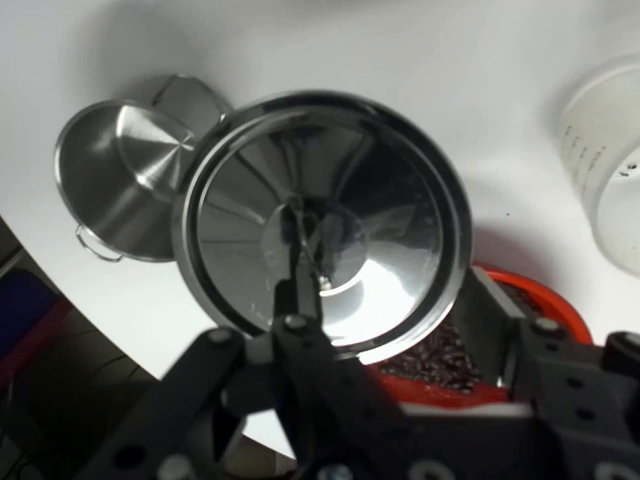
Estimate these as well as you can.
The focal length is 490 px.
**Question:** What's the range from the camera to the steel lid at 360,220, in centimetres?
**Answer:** Roughly 15.8 cm from the viewpoint.

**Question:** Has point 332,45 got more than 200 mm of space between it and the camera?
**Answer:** Yes

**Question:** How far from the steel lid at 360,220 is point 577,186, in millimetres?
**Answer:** About 156 mm, straight-line.

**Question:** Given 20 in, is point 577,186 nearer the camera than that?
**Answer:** Yes

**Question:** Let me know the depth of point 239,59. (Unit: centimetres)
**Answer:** 28.1 cm or so.

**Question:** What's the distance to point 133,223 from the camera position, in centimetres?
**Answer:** Estimated at 26.0 cm.

